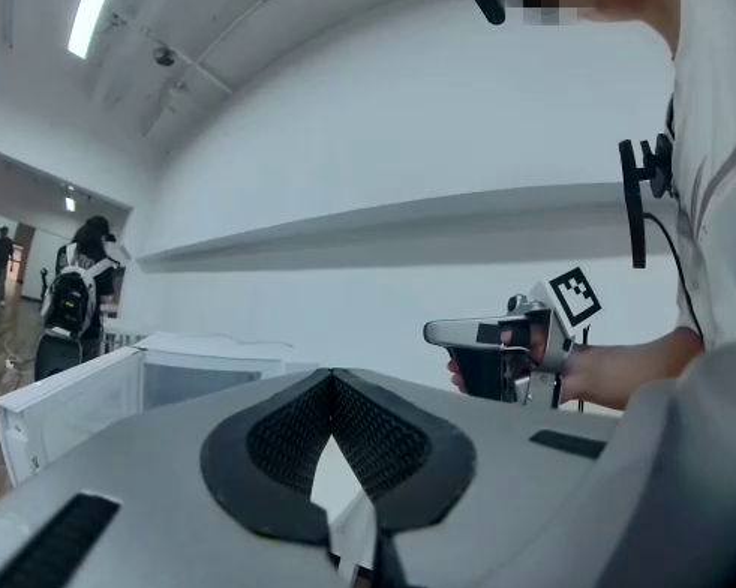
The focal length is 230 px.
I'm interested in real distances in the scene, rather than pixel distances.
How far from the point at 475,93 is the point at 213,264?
5.483ft

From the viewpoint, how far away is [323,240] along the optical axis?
926 millimetres

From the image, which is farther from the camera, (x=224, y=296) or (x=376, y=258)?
(x=224, y=296)

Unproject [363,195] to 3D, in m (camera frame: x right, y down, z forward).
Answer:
(-0.009, -0.319, 0.692)

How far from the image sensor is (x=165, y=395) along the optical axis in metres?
0.53

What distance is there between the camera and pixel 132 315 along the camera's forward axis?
6.136ft

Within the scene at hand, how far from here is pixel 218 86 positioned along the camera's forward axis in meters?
1.27

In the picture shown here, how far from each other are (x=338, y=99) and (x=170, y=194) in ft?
6.71

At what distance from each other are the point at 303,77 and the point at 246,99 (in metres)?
0.69

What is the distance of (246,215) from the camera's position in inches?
37.08

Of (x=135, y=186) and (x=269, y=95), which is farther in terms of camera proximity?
(x=135, y=186)

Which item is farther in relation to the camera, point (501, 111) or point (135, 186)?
point (135, 186)

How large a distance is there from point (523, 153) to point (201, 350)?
3.281ft

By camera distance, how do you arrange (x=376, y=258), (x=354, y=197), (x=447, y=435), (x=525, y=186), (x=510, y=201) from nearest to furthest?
(x=447, y=435)
(x=525, y=186)
(x=510, y=201)
(x=354, y=197)
(x=376, y=258)

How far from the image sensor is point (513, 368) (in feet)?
0.76

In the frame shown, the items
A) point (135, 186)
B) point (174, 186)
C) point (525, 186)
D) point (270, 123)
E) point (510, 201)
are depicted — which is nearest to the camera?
point (525, 186)

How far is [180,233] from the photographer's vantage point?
1282 mm

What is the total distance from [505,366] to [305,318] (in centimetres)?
79.8

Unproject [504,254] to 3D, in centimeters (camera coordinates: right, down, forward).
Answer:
(41.9, -10.9, 64.8)

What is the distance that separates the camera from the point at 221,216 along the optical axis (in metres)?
1.05

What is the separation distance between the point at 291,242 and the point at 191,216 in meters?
0.97

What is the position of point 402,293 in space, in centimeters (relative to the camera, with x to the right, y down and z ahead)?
(11.6, -0.2, 76.8)

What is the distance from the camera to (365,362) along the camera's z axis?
79.3 cm
